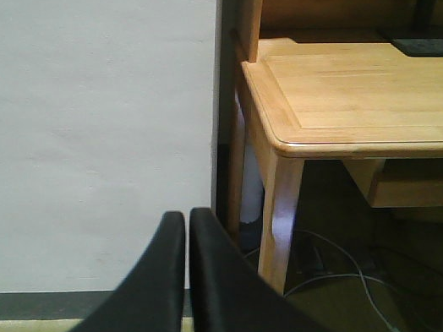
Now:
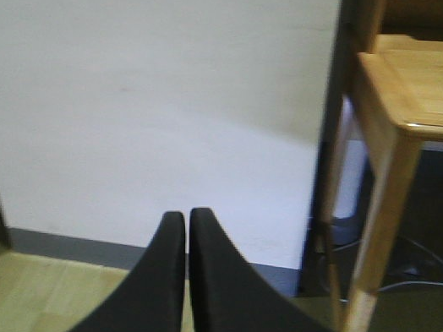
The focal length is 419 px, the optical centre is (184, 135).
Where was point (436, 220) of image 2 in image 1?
[336, 210]
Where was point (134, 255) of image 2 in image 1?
[31, 303]
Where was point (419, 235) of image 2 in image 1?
[322, 227]
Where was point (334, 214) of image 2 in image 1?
[241, 220]
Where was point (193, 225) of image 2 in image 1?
on the gripper
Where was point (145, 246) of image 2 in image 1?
[41, 290]
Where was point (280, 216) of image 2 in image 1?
hidden
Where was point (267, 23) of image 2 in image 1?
[143, 36]
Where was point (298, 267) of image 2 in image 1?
hidden
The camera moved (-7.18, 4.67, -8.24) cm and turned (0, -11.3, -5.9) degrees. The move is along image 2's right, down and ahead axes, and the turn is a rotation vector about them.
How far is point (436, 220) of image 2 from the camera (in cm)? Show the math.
Match in image 1: (336, 210)
Lens distortion: small
Corrected for the turn = (336, 210) rotated by (0, 11.3, 5.9) degrees = (428, 239)
Parallax in y = 239 - 220 = 19 px
Pixels from centre = 239 - 135 = 104 px
Depth = (focal length * move down - pixels from centre * move ahead) / parallax = (419 * 4.67 - 104 * (-8.24)) / 19 = (1956.73 - (-856.96)) / 19 = 2813.69 / 19 = 148.1 cm
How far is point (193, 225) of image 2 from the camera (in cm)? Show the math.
Match in image 1: it moves with the camera, so can't triangulate
Depth: about 10.7 cm
